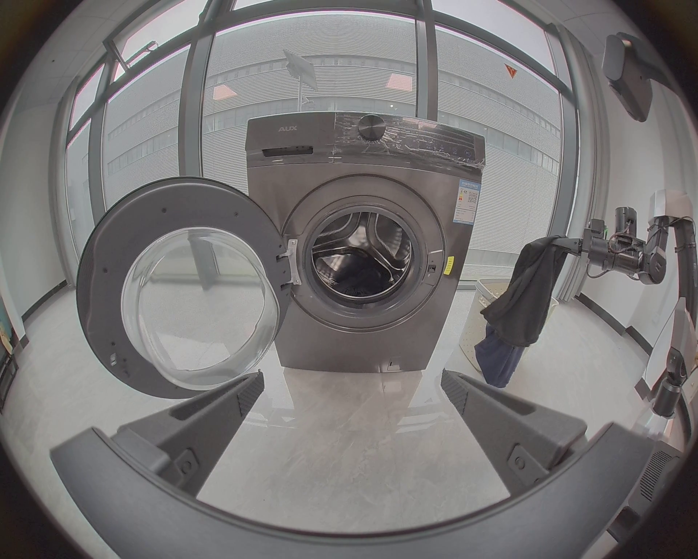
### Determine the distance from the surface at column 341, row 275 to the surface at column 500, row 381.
Around 79.3 cm.

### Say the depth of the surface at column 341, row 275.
Around 83.1 cm.

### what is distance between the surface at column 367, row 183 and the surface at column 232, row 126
Around 120.0 cm.

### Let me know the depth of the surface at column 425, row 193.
Around 41.1 cm.

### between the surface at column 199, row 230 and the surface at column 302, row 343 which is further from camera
The surface at column 302, row 343.

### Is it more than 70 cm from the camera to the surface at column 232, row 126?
Yep.

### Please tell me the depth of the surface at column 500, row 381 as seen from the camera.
Around 54.4 cm.

